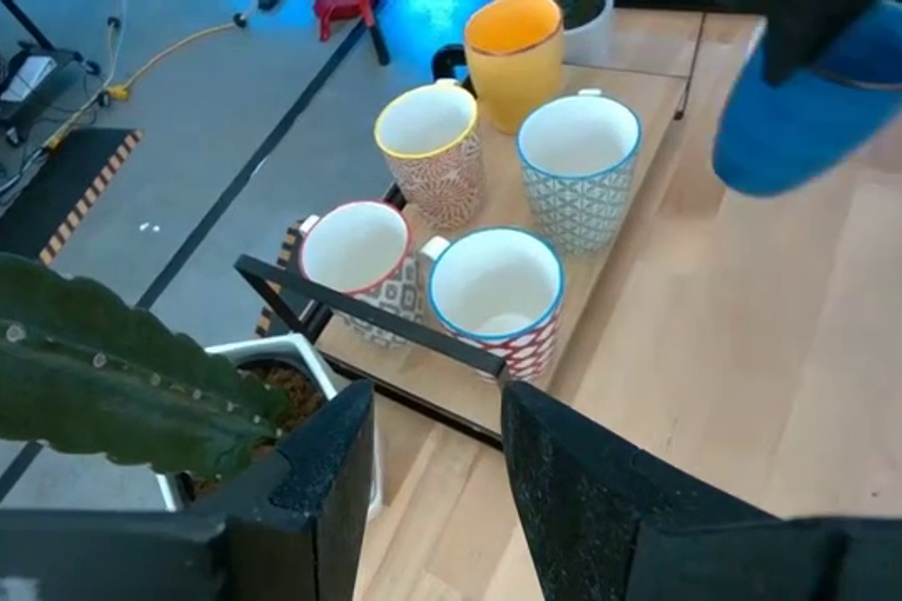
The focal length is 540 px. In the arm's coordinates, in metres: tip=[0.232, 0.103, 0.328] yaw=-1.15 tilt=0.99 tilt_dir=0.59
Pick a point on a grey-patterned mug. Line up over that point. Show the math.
Grey-patterned mug: pixel (578, 134)
Spot straight below the gripper: below the image
Error right in the image ≈ 0.093 m
Error up in the image ≈ 0.297 m
Image right, in the arm's axes = (cos(yaw), sin(yaw)) = (cos(-1.15), sin(-1.15)) = (0.408, -0.913)
Image up, in the arm's axes = (-sin(yaw), cos(yaw)) = (0.913, 0.408)
Move = error right * image right + error up * image up = 0.093 * (0.408, -0.913) + 0.297 * (0.913, 0.408) = (0.309, 0.036) m
Goal = tip + move = (0.232, 0.103) + (0.309, 0.036) = (0.541, 0.139) m
Length of the move = sqrt(0.309^2 + 0.036^2) = 0.311 m
Already lined up (within 0.02 m)? 0.311 >= 0.02, so no
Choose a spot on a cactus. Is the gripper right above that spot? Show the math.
Cactus: pixel (7, 343)
Spot straight below the gripper: below the image
Error right in the image ≈ -0.153 m
Error up in the image ≈ 0.051 m
Image right, in the arm's axes = (cos(yaw), sin(yaw)) = (cos(-1.15), sin(-1.15)) = (0.408, -0.913)
Image up, in the arm's axes = (-sin(yaw), cos(yaw)) = (0.913, 0.408)
Move = error right * image right + error up * image up = -0.153 * (0.408, -0.913) + 0.051 * (0.913, 0.408) = (-0.016, 0.160) m
Goal = tip + move = (0.232, 0.103) + (-0.016, 0.160) = (0.216, 0.263) m
Length of the move = sqrt((-0.016)^2 + 0.160^2) = 0.161 m
Lined up (within 0.02 m)? 0.161 >= 0.02, so no
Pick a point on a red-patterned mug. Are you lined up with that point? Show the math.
Red-patterned mug: pixel (498, 277)
Spot straight below the gripper: below the image
Error right in the image ≈ 0.017 m
Error up in the image ≈ 0.189 m
Image right, in the arm's axes = (cos(yaw), sin(yaw)) = (cos(-1.15), sin(-1.15)) = (0.408, -0.913)
Image up, in the arm's axes = (-sin(yaw), cos(yaw)) = (0.913, 0.408)
Move = error right * image right + error up * image up = 0.017 * (0.408, -0.913) + 0.189 * (0.913, 0.408) = (0.179, 0.062) m
Goal = tip + move = (0.232, 0.103) + (0.179, 0.062) = (0.411, 0.165) m
Length of the move = sqrt(0.179^2 + 0.062^2) = 0.189 m
Lined up (within 0.02 m)? 0.189 >= 0.02, so no
